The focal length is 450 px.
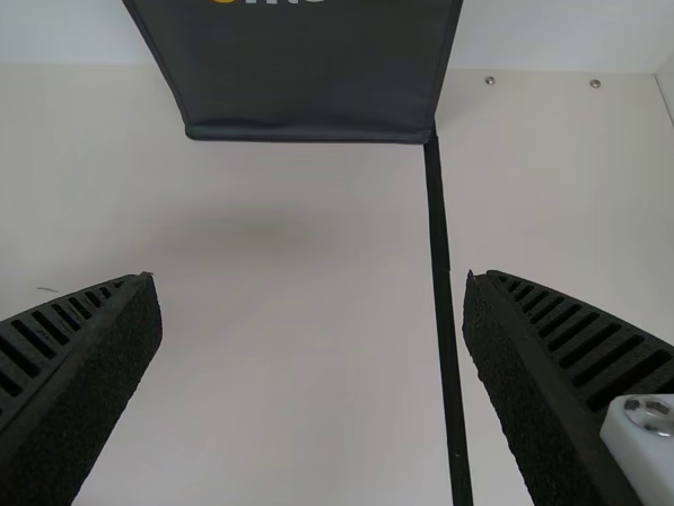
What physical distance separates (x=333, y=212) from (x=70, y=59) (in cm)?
41.8

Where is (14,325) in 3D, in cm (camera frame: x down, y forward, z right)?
(1.4, 8.6, -6.3)

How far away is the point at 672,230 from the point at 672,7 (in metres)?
0.26

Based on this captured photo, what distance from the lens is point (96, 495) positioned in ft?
1.25

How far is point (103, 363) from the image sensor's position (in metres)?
0.09

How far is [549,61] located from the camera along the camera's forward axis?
0.57 meters

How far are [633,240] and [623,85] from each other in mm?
231

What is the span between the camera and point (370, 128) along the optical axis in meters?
0.52

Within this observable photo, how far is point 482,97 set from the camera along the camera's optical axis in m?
0.57

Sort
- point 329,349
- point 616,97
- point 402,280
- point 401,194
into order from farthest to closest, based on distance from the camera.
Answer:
1. point 616,97
2. point 401,194
3. point 402,280
4. point 329,349

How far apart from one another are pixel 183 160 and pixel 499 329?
50.3 cm

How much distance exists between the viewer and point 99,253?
478mm

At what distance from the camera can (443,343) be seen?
17.09 inches

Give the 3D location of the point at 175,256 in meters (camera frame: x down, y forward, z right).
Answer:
(0.004, 0.477, -0.173)

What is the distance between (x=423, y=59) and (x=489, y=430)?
14.13 inches

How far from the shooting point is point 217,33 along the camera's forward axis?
0.41 metres

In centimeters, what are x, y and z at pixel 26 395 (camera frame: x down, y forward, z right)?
(2.3, 7.1, -5.0)

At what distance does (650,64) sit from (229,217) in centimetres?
56.9

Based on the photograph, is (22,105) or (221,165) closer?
(221,165)

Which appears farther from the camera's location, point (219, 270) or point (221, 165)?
point (221, 165)

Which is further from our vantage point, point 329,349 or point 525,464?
point 329,349

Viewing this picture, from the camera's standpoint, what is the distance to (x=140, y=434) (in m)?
0.40

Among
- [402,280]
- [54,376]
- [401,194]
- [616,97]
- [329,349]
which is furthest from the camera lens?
[616,97]
